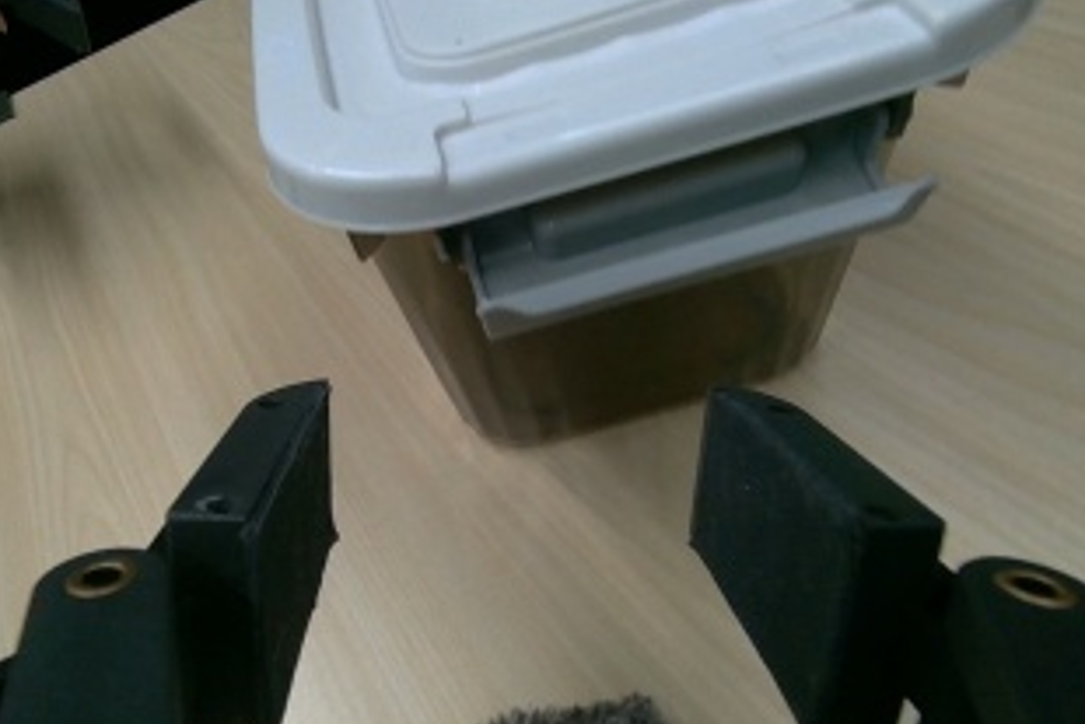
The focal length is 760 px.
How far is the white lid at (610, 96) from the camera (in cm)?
15.7
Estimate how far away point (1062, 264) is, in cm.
25.5
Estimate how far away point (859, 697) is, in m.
0.073
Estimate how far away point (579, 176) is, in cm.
14.7
